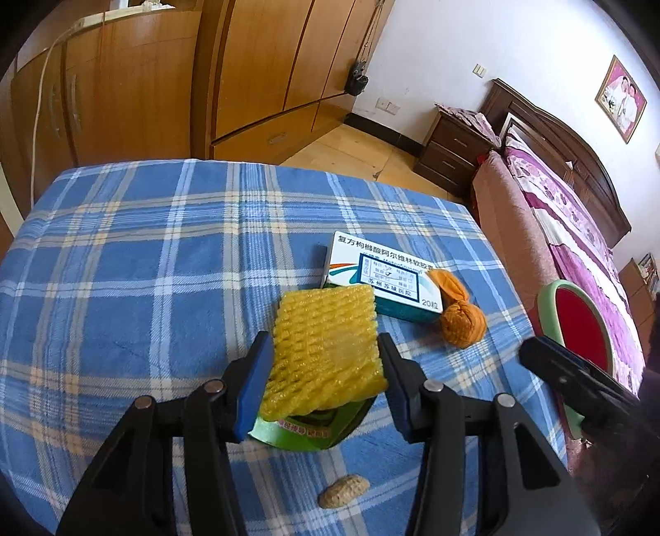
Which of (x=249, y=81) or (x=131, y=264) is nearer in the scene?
(x=131, y=264)

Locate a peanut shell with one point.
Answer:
(343,497)

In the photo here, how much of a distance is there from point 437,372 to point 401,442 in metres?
0.06

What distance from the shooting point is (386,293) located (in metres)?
0.16

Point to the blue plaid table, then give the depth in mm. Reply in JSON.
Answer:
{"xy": [135, 263], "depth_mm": 140}

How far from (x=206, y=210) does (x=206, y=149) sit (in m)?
0.59

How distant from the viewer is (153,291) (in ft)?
0.44

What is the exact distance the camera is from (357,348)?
11.7 centimetres

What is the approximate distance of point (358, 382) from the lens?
0.338 ft

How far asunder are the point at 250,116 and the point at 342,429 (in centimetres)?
88.2

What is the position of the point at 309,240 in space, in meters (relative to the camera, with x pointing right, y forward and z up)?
(-0.013, 0.197, 0.025)

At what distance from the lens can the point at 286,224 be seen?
201 mm

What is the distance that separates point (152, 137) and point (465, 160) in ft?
5.72

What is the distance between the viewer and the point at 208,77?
1.464 feet

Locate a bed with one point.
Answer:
(577, 230)

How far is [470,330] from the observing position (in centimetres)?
15.5

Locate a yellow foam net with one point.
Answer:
[325, 342]

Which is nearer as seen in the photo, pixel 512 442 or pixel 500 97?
pixel 512 442

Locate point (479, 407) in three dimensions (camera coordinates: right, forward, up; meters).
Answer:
(0.052, 0.065, -0.046)

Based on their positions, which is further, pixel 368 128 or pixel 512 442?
pixel 368 128

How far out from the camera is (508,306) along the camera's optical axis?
0.742 feet

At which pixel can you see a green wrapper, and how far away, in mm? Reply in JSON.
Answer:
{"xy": [307, 429], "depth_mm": 108}
